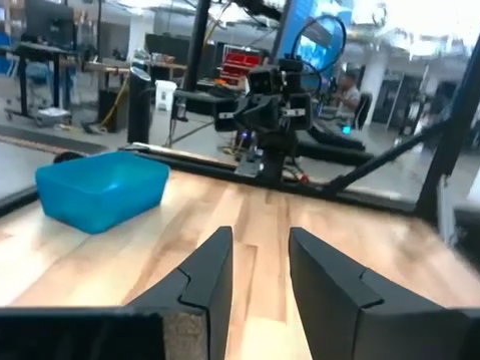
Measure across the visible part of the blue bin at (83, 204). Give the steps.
True size: about 19.3 cm
Opposite edges: (42, 206), (166, 178)
Size in the image = sqrt((166 - 42)^2 + (206 - 178)^2) = 127 px
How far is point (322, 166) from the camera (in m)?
1.115
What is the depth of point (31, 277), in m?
0.350
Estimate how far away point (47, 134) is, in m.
3.799
